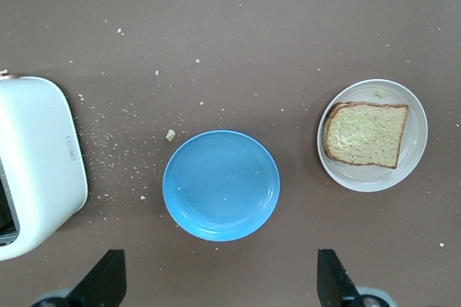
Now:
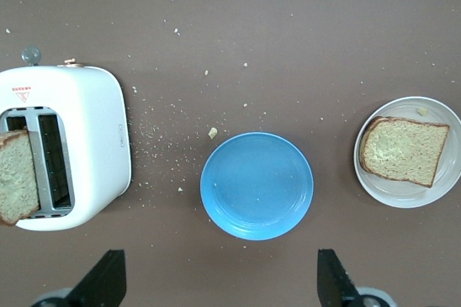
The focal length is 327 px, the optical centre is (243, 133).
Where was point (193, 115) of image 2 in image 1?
[148, 119]
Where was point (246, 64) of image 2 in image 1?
[198, 60]
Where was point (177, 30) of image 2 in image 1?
[120, 30]
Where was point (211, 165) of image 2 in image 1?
[172, 169]
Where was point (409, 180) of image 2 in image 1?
[374, 163]
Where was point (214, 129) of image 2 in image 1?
[171, 132]
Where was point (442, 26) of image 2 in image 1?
[392, 6]
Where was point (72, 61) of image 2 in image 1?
[5, 73]
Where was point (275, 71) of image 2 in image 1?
[229, 65]
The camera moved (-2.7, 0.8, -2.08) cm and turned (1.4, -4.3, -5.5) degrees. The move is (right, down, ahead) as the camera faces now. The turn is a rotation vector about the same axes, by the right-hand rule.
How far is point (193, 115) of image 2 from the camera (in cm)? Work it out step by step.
In image 1: (148, 119)
Lens distortion: small
With the camera's turn undone = (148, 119) rotated by (-1.4, 4.3, 5.5) degrees = (175, 119)
Parallax in x = 175 - 193 = -18 px
Pixels from centre = 175 - 243 = -68 px
Depth = (focal length * move right - pixels from centre * move ahead) / parallax = (327 * (-2.7) - (-68) * (-2.08)) / (-18) = (-882.9 - 141.44) / (-18) = -1024.34 / (-18) = 56.9 cm
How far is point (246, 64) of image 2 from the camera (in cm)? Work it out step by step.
In image 1: (198, 60)
Lens distortion: small
With the camera's turn undone = (198, 60) rotated by (-1.4, 4.3, 5.5) degrees = (230, 66)
Parallax in x = 230 - 246 = -16 px
Pixels from centre = 230 - 243 = -13 px
Depth = (focal length * move right - pixels from centre * move ahead) / parallax = (327 * (-2.7) - (-13) * (-2.08)) / (-16) = (-882.9 - 27.04) / (-16) = -909.94 / (-16) = 56.9 cm
